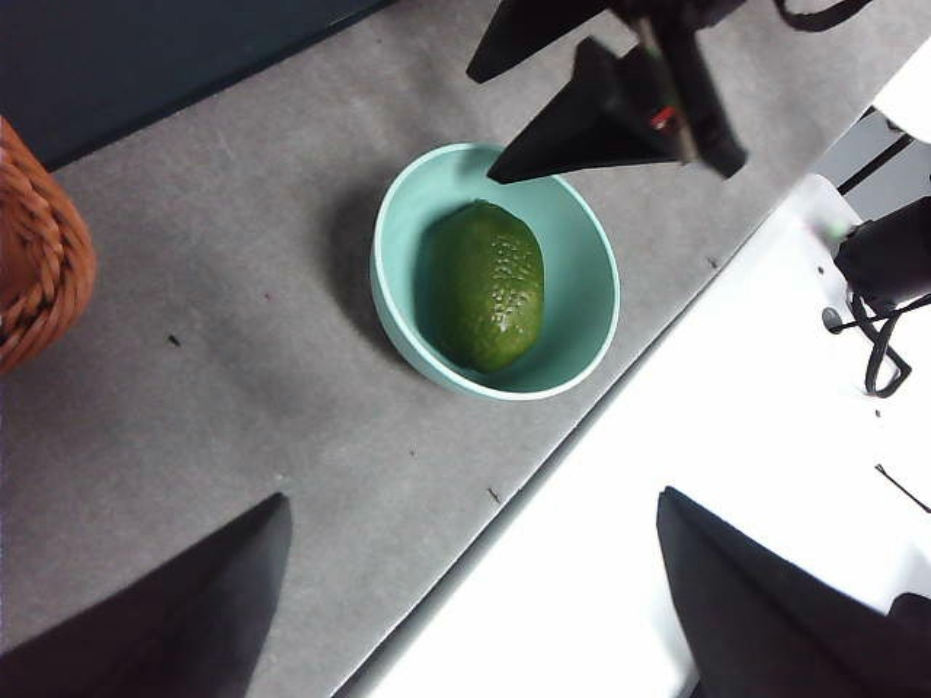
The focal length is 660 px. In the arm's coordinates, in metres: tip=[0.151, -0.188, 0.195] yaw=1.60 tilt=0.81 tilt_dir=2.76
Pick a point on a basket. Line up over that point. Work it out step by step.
Basket: pixel (47, 262)
Spot straight below the gripper: (317, 564)
Offset right in the picture ≈ -0.103 m
Offset up in the picture ≈ 0.085 m
Picture right, in the arm's axes = (cos(yaw), sin(yaw)) = (cos(1.60), sin(1.60)) = (-0.029, 1.000)
Picture up, in the arm's axes = (-sin(yaw), cos(yaw)) = (-1.000, -0.029)
Move = offset right × picture right + offset up × picture up = -0.103 × (-0.029, 1.000) + 0.085 × (-1.000, -0.029) = (-0.082, -0.105) m
Goal = tip + move = (0.151, -0.188) + (-0.082, -0.105) = (0.069, -0.293) m
Distance to move = √((-0.082)² + (-0.105)²) = 0.133 m
Already lined up (within 0.02 m)? 0.133 ≥ 0.02, so no
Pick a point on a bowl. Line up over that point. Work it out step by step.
Bowl: pixel (444, 181)
Spot straight below the gripper: (317, 564)
Offset right in the picture ≈ 0.039 m
Offset up in the picture ≈ 0.174 m
Picture right, in the arm's axes = (cos(yaw), sin(yaw)) = (cos(1.60), sin(1.60)) = (-0.029, 1.000)
Picture up, in the arm's axes = (-sin(yaw), cos(yaw)) = (-1.000, -0.029)
Move = offset right × picture right + offset up × picture up = 0.039 × (-0.029, 1.000) + 0.174 × (-1.000, -0.029) = (-0.175, 0.034) m
Goal = tip + move = (0.151, -0.188) + (-0.175, 0.034) = (-0.024, -0.154) m
Distance to move = √((-0.175)² + 0.034²) = 0.178 m
Already lined up (within 0.02 m)? 0.178 ≥ 0.02, so no
